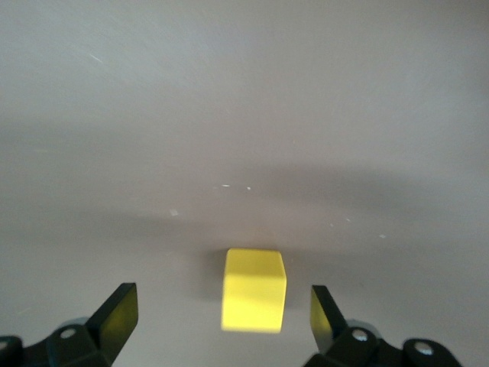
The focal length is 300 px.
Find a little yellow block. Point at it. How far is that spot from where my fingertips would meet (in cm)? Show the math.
Where the fingertips would meet: at (226, 292), depth ≈ 16.4 cm
Little yellow block: at (255, 278), depth ≈ 23.2 cm
Ahead = object depth - fingertip depth = 23.2 - 16.4 = 6.8 cm
Right of the fingertips ≈ 1.8 cm
Down from the fingertips ≈ 1.4 cm
Straight-line distance = sqrt(ahead^2 + right^2 + down^2) = sqrt(6.8^2 + 1.8^2 + 1.4^2) = 7.2 cm
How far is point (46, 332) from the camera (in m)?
0.302
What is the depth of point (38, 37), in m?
0.233
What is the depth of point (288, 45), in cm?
23.2
